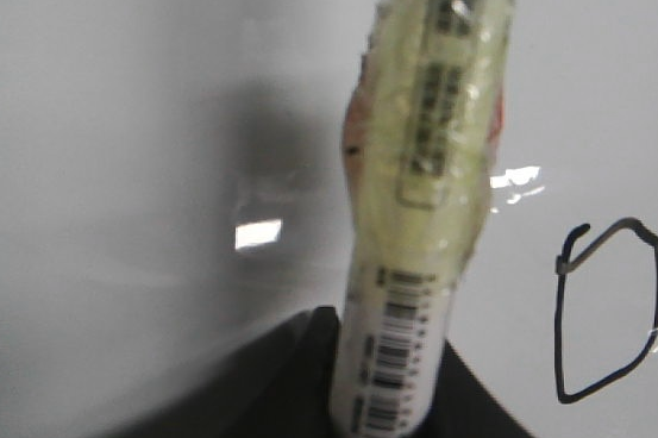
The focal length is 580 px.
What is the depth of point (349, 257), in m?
0.127
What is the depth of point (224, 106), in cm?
10.8
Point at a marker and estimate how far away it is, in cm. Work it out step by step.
Position in the image: (432, 158)
Edge pixels: (348, 184), (490, 200)
Apparent span = √((490 - 348)² + (200 - 184)²) = 143 px
True span ≈ 1.9 cm
Distance = focal length × true span / apparent span = 580 × 1.9 / 143 = 7.7 cm
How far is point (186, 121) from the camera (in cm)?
10.4
